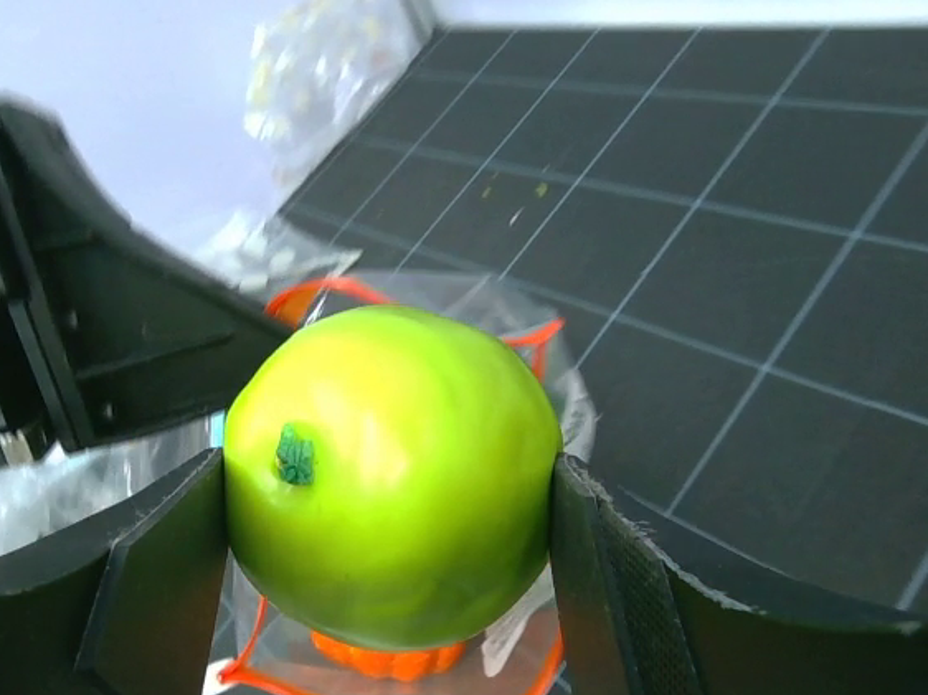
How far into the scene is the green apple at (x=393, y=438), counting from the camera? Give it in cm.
Around 11.9 centimetres.

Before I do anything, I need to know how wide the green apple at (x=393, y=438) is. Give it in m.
Around 0.067 metres.

